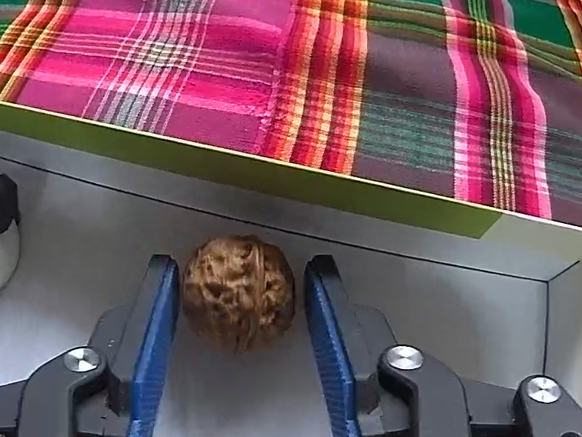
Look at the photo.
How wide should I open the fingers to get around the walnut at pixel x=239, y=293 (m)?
0.028 metres
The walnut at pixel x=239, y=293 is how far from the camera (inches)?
4.1 inches
